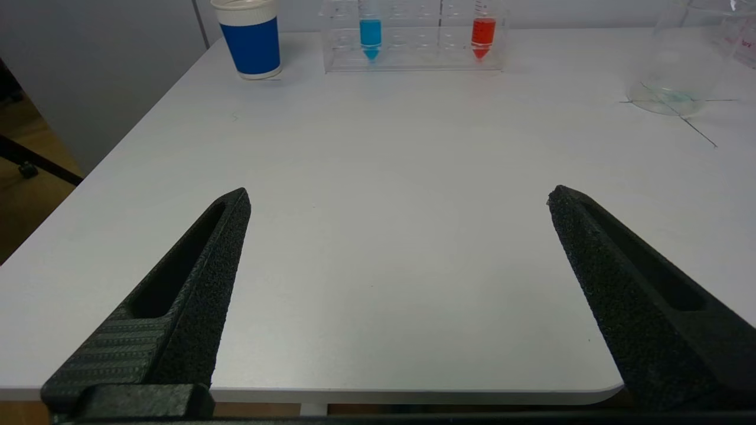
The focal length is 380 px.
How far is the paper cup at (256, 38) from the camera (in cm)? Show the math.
True span ≈ 6.6 cm
Edges: (225, 40), (277, 37)
Span in pixels = sqrt((277 - 225)^2 + (40 - 37)^2) = 52 px
Depth = focal length * true span / span in pixels = 380 * 6.6 / 52 = 48.2 cm
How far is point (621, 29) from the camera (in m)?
0.627
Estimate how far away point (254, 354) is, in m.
0.231
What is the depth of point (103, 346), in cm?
6.7
